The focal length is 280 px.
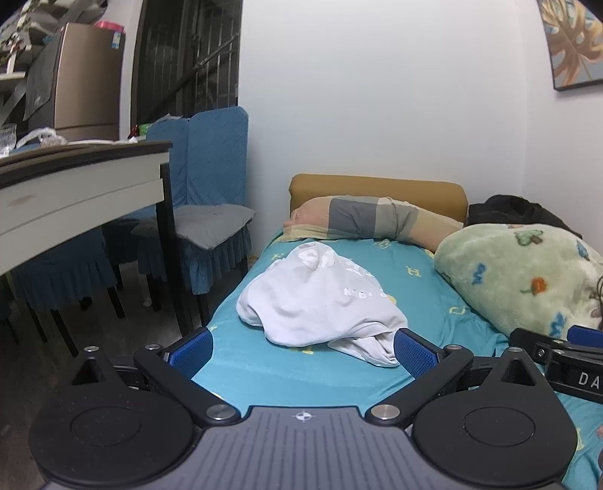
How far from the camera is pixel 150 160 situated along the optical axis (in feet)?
2.309

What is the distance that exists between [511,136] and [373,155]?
2.497 ft

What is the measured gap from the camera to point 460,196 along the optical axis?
1150 millimetres

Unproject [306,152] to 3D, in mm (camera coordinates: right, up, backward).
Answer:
(5, 542, -1315)

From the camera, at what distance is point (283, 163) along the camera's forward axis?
1358 mm

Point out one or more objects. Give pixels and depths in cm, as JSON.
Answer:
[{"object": "teal sheet", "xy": [415, 290], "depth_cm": 63.4}]

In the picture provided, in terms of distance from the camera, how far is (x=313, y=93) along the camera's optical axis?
119.6 centimetres

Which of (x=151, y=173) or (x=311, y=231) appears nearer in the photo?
(x=151, y=173)

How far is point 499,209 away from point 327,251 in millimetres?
890

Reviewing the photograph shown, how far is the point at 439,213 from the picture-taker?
1.154 meters

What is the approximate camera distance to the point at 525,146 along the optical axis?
101.8 centimetres

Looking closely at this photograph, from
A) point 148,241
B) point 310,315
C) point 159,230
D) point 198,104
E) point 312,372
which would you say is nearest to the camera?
point 312,372

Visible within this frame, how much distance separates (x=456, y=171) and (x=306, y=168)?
29.46 inches

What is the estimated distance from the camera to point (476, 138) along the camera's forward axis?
3.571ft

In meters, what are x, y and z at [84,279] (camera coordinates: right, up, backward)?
(-0.877, -0.066, -0.859)

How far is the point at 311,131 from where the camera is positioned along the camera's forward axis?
127.0 cm

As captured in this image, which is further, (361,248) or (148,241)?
(148,241)

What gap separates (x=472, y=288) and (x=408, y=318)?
18.2 centimetres
